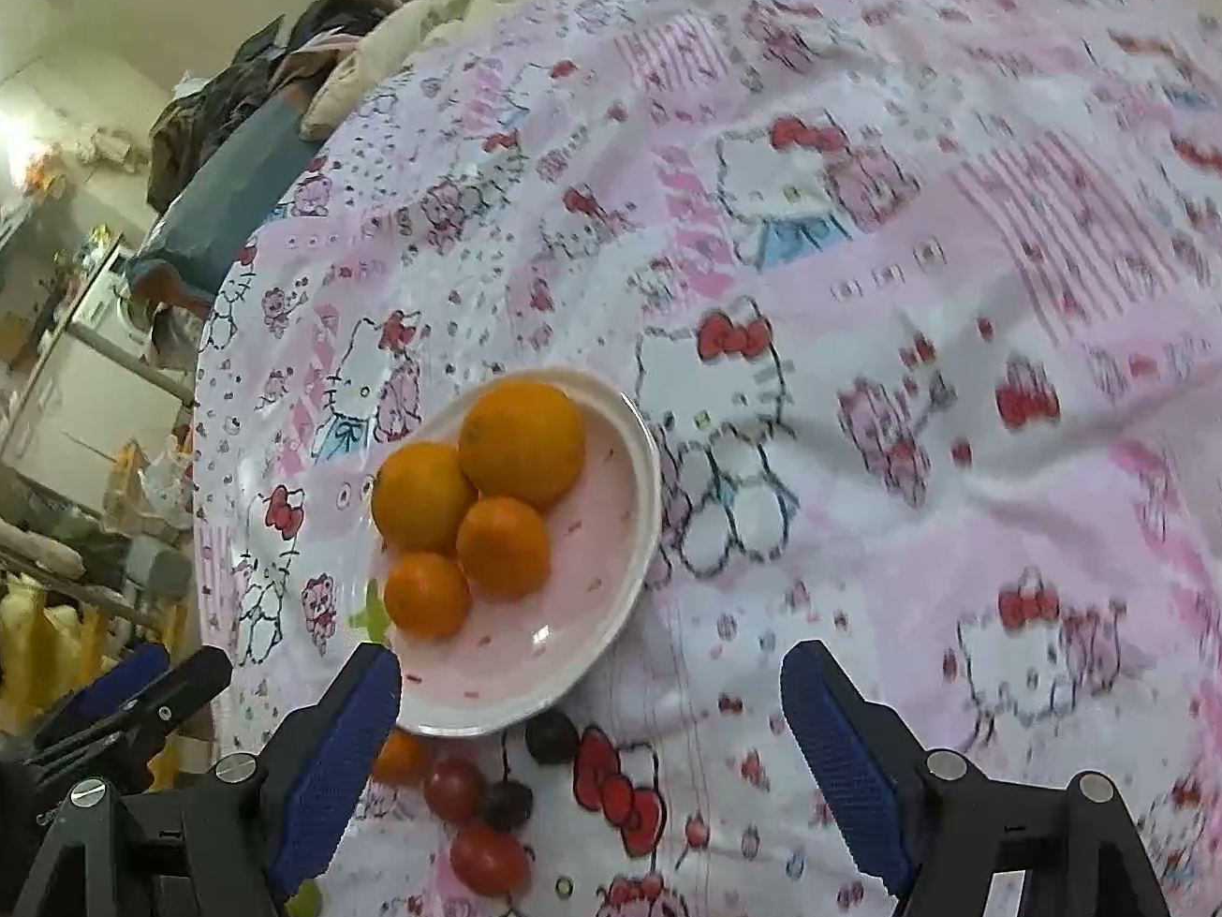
Question: Give me the depth of the red tomato located at (491,861). (Unit: mm) Roughly is fine. Number only.
Answer: 203

Question: Estimate the camera's range to the dark fruit located at (454,785). (Unit: mm) Roughly is fine. Number only.
Answer: 229

Question: Range to the bigger mandarin located at (522,443) (mm)? Roughly is fine. Number only.
Answer: 262

Question: Does the bigger mandarin located at (522,443) measure wider than 100 millimetres across?
Answer: no

